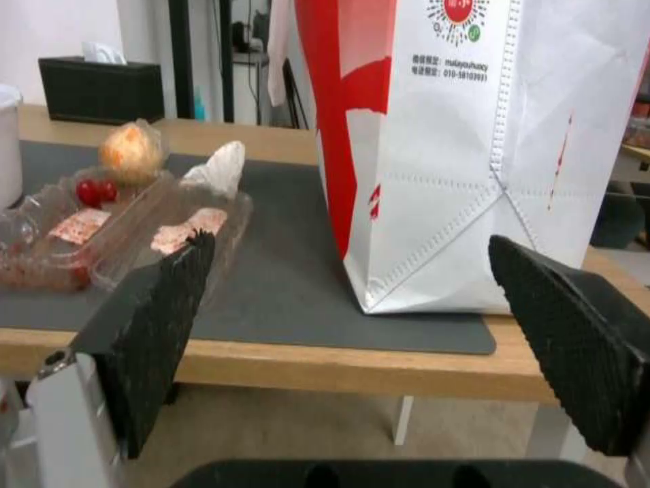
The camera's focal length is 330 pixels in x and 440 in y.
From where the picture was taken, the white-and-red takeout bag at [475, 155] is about 0.27 metres away.
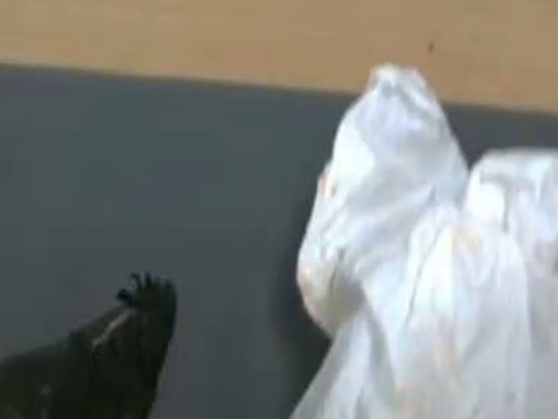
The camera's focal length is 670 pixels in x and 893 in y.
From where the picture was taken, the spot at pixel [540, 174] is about 0.11 metres away.
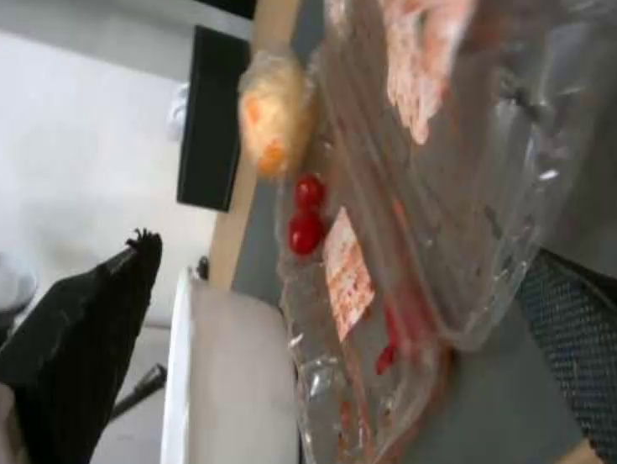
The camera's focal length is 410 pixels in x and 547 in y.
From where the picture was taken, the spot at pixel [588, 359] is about 0.09 metres away.
